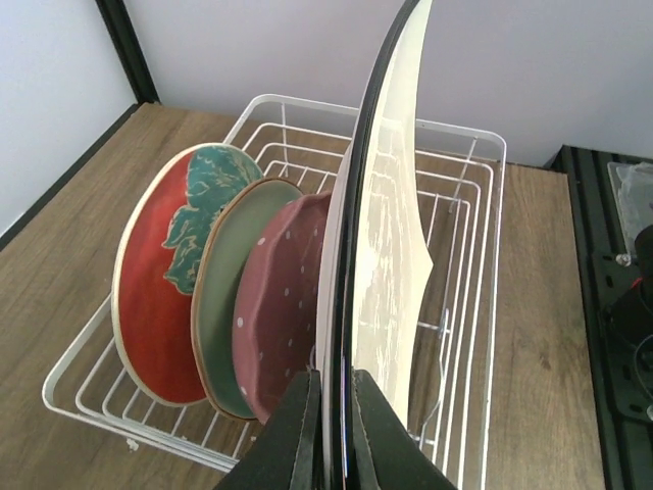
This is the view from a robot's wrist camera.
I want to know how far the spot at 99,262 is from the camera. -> 19.2 inches.
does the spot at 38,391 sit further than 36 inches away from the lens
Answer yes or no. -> no
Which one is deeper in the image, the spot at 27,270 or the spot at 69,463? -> The spot at 27,270 is deeper.
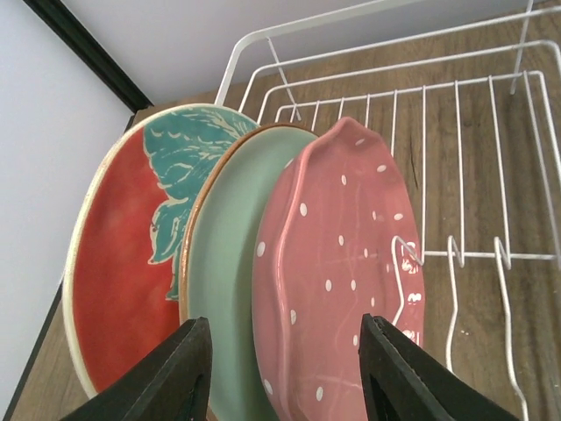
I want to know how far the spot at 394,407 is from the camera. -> 2.7 inches.
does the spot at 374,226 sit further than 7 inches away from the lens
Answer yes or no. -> yes
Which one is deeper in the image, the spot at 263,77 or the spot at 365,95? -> The spot at 263,77 is deeper.
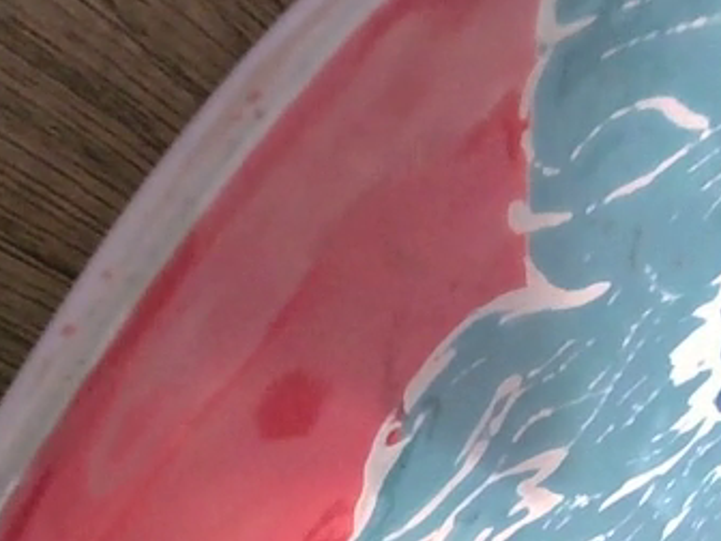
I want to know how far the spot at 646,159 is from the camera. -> 4.4 inches.
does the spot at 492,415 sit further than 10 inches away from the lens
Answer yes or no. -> no
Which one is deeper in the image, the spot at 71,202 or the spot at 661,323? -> The spot at 661,323 is deeper.
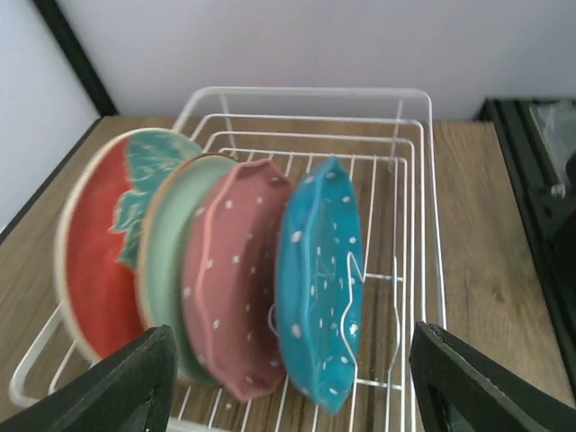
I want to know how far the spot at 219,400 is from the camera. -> 13.4 inches.
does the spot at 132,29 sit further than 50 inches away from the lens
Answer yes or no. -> no
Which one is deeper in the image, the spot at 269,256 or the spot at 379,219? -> The spot at 379,219 is deeper.
